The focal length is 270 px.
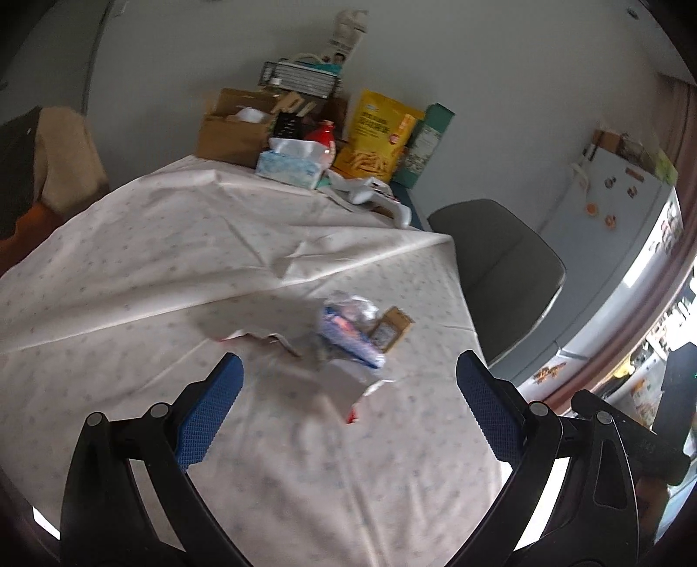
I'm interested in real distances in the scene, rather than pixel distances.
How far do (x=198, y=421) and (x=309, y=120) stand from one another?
96.8cm

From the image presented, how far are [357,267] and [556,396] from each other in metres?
1.502

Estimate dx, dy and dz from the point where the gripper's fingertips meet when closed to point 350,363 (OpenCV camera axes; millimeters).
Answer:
(3, 44, 113)

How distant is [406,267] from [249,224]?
284 mm

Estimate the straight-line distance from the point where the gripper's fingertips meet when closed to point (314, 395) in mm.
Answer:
134

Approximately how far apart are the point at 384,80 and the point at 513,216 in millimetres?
672

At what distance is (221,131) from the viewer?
50.3 centimetres

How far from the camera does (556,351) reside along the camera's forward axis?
844 millimetres

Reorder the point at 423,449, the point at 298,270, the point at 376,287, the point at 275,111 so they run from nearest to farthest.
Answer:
the point at 423,449 → the point at 298,270 → the point at 376,287 → the point at 275,111

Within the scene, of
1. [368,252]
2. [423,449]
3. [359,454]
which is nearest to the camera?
[359,454]

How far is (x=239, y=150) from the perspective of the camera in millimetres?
542

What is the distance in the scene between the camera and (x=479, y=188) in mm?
1019

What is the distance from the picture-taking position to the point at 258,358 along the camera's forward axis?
0.797ft

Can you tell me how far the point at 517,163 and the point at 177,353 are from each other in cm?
128.5

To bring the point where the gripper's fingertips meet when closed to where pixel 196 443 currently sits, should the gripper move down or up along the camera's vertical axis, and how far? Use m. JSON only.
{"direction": "down", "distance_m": 0.018}

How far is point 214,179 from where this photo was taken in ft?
1.485

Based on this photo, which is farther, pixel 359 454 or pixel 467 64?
pixel 467 64

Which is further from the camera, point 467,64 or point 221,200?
point 467,64

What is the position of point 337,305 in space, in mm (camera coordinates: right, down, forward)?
(-11, 27, 279)

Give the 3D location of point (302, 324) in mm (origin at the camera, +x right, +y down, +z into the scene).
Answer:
(-52, 51, 297)

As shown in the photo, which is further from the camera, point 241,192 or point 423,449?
point 241,192

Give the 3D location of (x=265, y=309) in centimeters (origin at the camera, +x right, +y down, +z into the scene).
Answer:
(-9.4, 3.3, 29.3)

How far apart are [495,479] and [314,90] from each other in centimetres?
104.2

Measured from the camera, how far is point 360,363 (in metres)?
0.247

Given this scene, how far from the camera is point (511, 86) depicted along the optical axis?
2.377ft

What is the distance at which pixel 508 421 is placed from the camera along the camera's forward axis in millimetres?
64

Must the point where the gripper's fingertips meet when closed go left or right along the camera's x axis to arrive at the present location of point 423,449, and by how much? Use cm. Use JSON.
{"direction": "right", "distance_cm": 7.7}
